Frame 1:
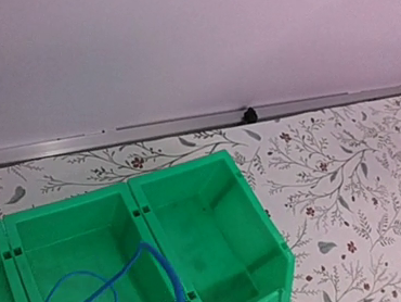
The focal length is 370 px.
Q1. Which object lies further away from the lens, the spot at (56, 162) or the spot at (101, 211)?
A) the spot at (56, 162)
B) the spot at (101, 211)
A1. A

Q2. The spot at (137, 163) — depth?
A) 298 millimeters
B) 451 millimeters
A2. B

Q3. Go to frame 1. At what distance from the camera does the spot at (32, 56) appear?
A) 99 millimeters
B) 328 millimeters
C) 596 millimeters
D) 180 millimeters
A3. B

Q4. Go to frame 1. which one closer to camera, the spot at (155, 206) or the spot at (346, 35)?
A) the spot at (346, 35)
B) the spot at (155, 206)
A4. B

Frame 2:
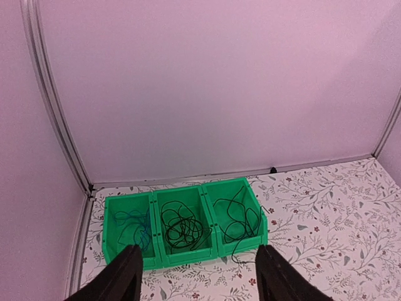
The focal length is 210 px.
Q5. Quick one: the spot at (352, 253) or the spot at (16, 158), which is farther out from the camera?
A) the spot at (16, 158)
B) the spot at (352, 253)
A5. B

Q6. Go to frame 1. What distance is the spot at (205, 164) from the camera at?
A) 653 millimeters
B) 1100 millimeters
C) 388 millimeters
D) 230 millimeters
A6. C

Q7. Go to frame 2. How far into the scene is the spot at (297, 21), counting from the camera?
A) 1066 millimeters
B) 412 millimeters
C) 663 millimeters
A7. B

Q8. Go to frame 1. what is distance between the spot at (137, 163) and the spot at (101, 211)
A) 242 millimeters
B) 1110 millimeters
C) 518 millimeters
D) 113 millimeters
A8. D

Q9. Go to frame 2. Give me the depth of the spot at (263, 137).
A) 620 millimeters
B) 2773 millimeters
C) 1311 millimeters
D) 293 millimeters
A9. A

